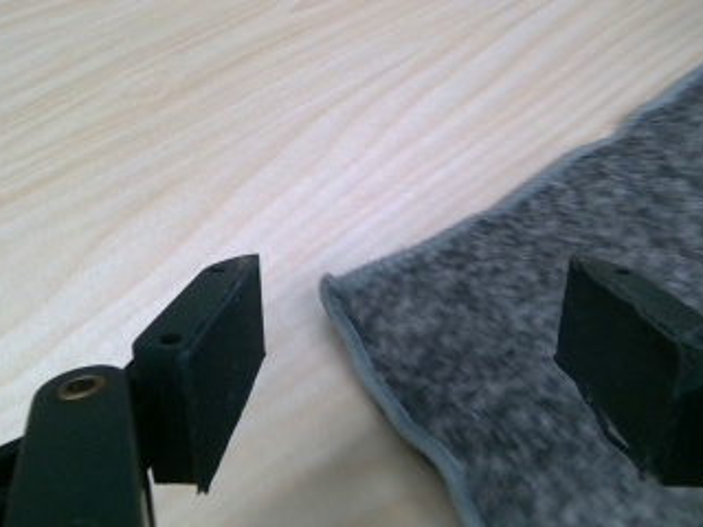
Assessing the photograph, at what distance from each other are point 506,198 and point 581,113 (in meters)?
0.06

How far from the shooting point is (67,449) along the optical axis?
0.06 m

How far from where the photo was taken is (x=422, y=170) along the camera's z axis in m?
0.18

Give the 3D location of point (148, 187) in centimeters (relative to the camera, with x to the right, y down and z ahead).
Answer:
(-7.5, -2.8, 18.1)

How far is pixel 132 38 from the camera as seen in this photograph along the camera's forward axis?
0.706 feet

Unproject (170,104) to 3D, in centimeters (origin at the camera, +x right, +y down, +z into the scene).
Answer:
(-7.4, -6.5, 19.9)

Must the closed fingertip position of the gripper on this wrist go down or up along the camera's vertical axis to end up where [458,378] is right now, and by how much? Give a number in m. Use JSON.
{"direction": "down", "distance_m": 0.029}

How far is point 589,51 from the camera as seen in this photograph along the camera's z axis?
0.21 meters

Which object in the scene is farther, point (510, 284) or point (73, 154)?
point (73, 154)

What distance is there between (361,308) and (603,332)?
8.6 centimetres

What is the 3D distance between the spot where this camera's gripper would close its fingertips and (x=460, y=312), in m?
0.05

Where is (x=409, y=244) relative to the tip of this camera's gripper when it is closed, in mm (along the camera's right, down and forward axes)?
(6, -14, 57)

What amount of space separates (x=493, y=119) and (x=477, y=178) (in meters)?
0.03

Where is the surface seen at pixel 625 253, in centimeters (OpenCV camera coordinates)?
(9.8, -0.4, 16.6)

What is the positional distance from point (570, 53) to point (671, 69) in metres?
0.04

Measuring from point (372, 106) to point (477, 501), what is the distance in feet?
0.49

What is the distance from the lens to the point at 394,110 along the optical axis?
0.20m

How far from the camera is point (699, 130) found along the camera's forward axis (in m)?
0.19

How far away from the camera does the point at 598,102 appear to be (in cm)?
19.8

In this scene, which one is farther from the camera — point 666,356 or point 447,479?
point 447,479

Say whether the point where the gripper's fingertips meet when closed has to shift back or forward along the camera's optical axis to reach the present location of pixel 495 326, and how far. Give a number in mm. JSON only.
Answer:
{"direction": "forward", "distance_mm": 43}

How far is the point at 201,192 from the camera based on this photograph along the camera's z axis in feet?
0.59

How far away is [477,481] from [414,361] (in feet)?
0.13

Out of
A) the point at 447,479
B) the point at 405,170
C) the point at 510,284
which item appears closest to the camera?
the point at 447,479

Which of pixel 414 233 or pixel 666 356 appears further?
pixel 414 233

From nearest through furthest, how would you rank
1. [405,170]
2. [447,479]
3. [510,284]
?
[447,479] → [510,284] → [405,170]

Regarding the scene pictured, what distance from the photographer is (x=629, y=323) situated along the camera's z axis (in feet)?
0.25
